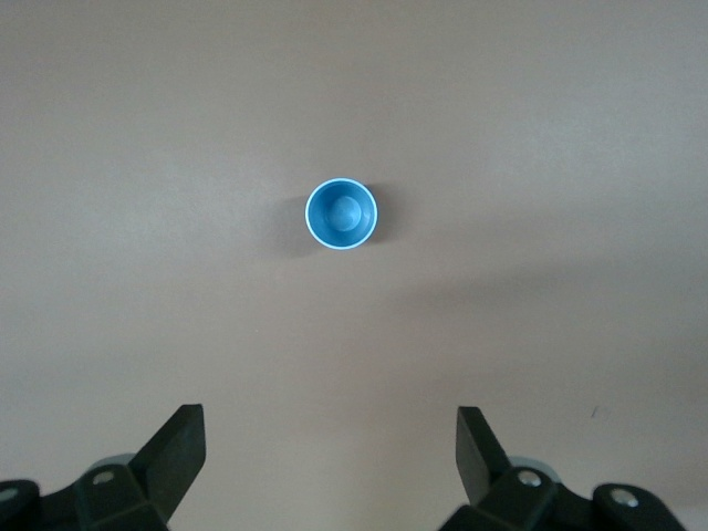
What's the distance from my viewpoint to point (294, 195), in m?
about 0.565 m
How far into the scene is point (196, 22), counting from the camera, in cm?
about 53.3 cm
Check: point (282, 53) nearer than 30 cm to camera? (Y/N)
N
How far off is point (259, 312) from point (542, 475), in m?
about 0.507 m
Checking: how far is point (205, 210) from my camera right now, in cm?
about 56.4 cm
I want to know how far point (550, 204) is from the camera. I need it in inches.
about 22.5 in
